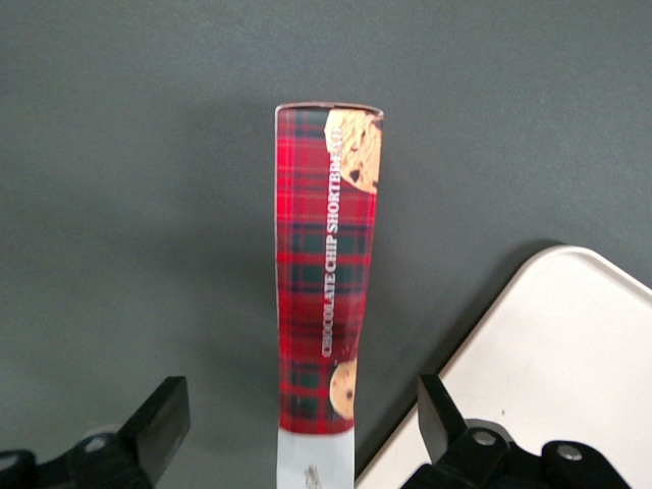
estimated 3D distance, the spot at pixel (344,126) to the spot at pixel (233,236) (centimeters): 12.6
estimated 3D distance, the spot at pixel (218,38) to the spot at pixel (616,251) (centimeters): 28.6
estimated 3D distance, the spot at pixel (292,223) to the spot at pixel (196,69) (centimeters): 12.3
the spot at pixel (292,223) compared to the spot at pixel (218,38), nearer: spot at pixel (292,223)
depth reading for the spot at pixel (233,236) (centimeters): 24.5
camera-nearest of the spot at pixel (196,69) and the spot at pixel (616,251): spot at pixel (196,69)
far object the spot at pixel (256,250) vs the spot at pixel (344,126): spot at pixel (256,250)
